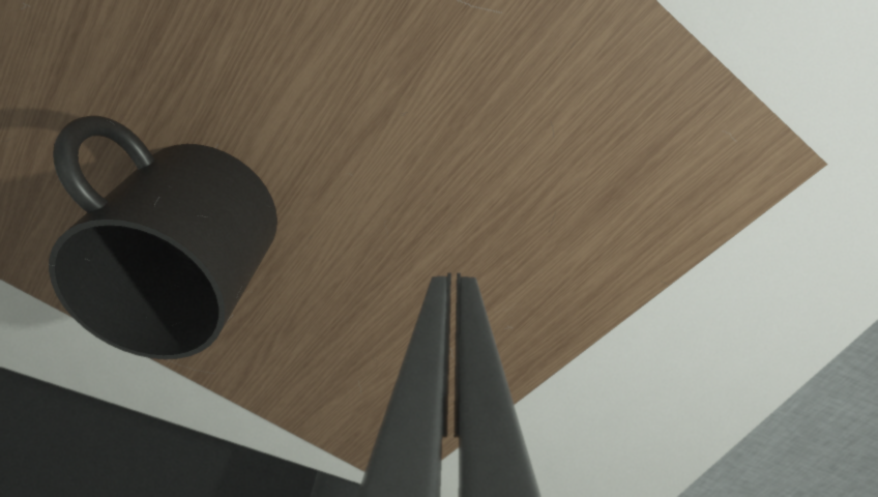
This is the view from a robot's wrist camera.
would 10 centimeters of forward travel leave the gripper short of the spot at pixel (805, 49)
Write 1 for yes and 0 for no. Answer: 1
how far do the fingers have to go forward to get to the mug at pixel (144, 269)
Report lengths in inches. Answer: 6.9 inches or so.
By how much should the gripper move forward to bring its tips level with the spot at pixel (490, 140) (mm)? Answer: 196 millimeters or so.
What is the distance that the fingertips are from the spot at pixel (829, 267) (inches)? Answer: Something like 12.4 inches.
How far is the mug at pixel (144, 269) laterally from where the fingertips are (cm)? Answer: 18.2 centimeters to the left, approximately.
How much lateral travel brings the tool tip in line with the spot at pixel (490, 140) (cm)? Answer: Close to 1.8 centimeters to the right.
